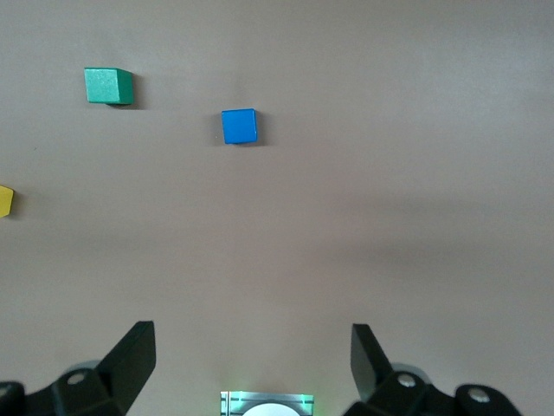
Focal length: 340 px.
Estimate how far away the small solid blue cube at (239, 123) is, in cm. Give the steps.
Real size ≈ 5.0 cm
Opposite edges: (238, 109), (241, 143)
Apparent size = sqrt((241 - 238)^2 + (143 - 109)^2) = 34 px
Distance from the camera = focal length * real size / apparent size = 340 * 5.0 / 34 = 50.0 cm
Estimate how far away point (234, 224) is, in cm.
60.1
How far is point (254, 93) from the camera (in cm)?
54.3
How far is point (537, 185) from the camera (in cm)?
58.8
